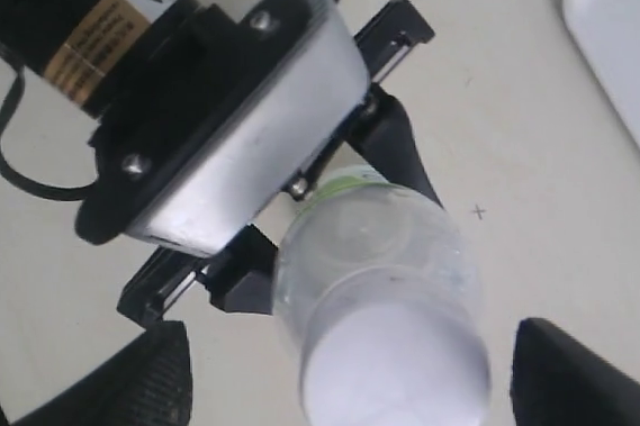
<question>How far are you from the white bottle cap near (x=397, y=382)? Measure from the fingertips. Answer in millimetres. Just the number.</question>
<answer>10</answer>
